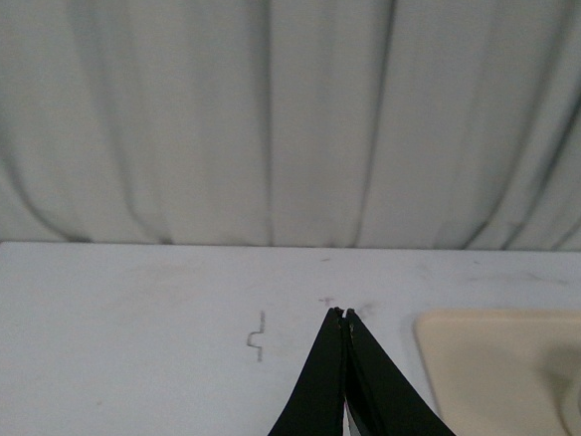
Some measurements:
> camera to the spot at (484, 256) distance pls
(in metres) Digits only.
0.562
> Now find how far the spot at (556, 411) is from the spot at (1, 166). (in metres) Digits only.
0.658
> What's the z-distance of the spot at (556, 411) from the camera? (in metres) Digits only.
0.353
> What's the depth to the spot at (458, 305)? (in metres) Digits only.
0.474
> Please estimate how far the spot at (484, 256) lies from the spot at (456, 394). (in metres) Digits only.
0.256
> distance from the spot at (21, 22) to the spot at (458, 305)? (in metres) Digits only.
0.556
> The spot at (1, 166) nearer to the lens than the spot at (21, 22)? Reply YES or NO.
NO
